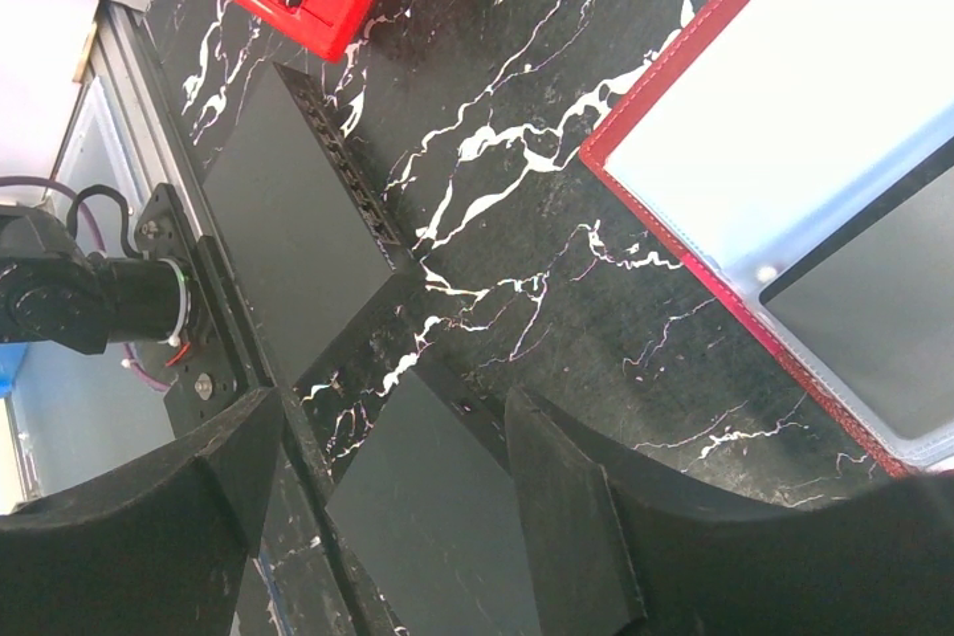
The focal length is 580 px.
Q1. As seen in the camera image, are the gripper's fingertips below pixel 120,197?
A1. yes

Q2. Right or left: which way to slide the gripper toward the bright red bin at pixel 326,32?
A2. left

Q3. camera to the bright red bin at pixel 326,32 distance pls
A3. roughly 11.2 inches

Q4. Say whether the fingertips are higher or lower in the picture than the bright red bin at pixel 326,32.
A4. lower

